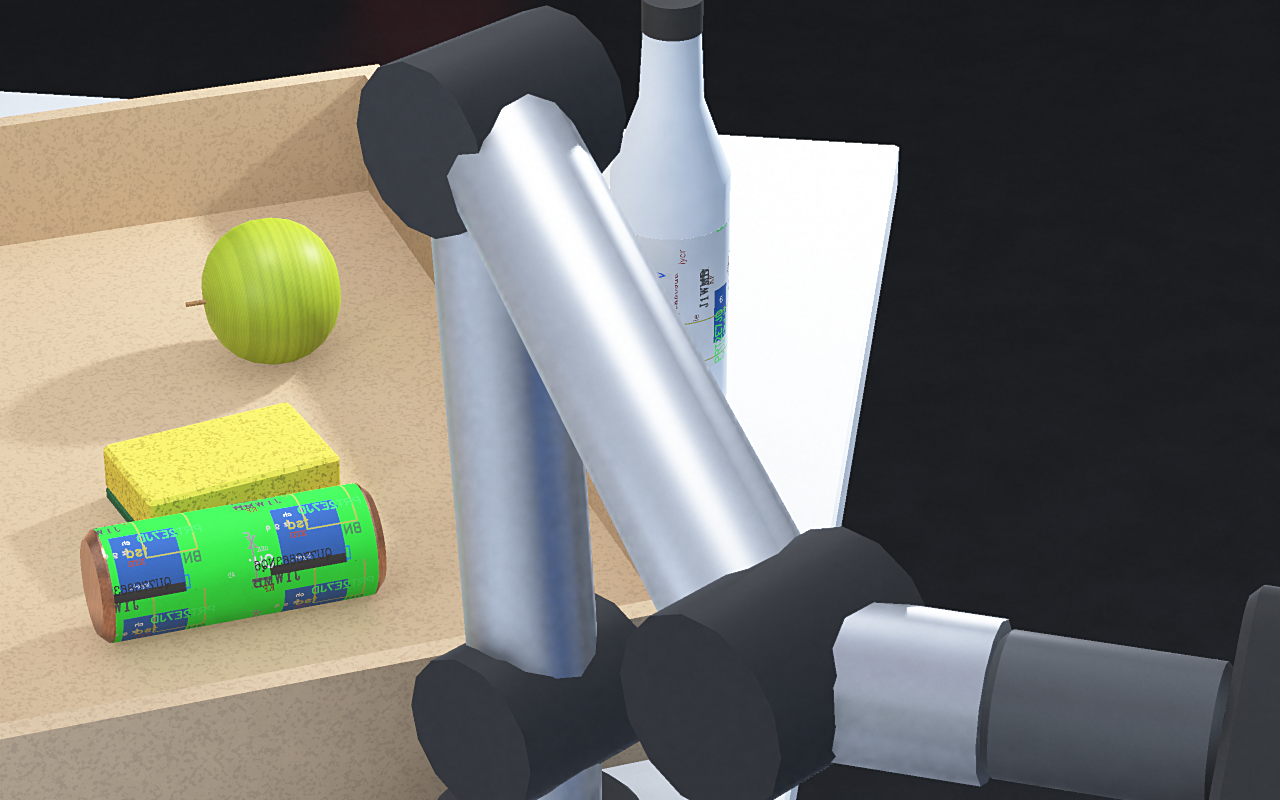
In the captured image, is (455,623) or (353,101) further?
(353,101)

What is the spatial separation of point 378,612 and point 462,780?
0.804ft

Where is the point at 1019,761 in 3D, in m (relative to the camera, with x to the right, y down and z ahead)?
(0.117, 0.112, 1.178)

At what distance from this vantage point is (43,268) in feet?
6.840

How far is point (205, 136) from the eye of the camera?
6.960 feet

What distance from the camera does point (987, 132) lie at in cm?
408.9

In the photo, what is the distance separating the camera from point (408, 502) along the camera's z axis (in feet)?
6.121

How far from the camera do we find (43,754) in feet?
5.134

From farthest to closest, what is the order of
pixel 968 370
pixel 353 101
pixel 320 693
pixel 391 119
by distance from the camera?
pixel 968 370 → pixel 353 101 → pixel 320 693 → pixel 391 119

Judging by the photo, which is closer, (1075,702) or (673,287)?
(1075,702)

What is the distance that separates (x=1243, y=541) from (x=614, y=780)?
182.5 centimetres

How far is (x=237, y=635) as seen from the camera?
1.758m

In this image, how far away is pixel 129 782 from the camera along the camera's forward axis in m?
1.586

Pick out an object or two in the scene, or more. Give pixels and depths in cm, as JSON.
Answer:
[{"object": "can", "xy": [232, 562], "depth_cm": 173.7}]

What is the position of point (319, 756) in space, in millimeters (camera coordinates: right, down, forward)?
(-136, 151, 1614)

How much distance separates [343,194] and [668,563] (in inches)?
38.04

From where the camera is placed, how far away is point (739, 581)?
3.937 feet

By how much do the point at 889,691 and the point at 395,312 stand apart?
897 millimetres
